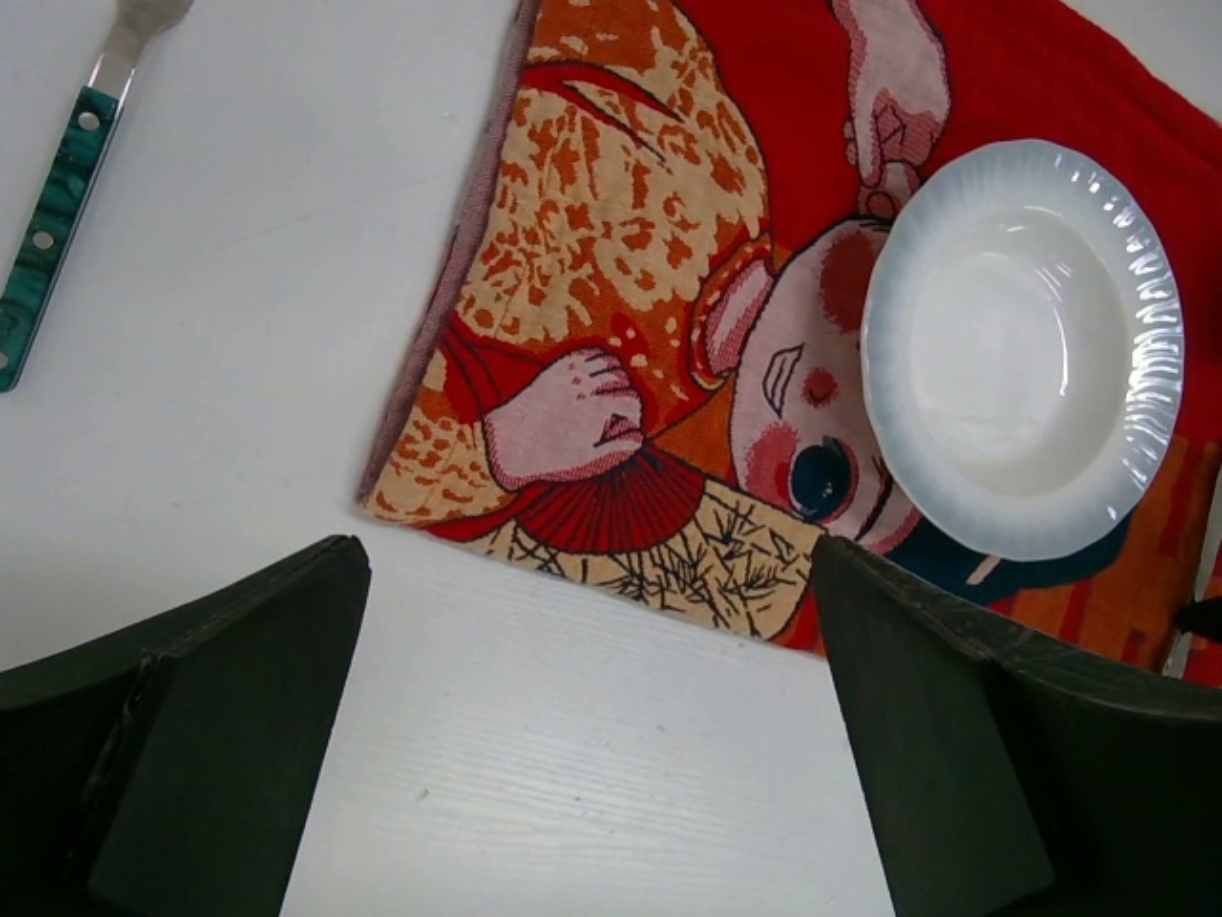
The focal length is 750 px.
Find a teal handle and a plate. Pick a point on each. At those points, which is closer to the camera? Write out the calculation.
Teal handle: pixel (86, 134), depth ≈ 26.9 cm
Plate: pixel (1024, 323), depth ≈ 40.2 cm
Depths: 26.9 < 40.2
Closer: teal handle
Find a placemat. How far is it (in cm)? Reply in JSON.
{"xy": [625, 415], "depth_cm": 33.8}
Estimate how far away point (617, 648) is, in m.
0.352
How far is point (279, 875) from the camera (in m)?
0.113
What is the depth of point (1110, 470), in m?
0.396
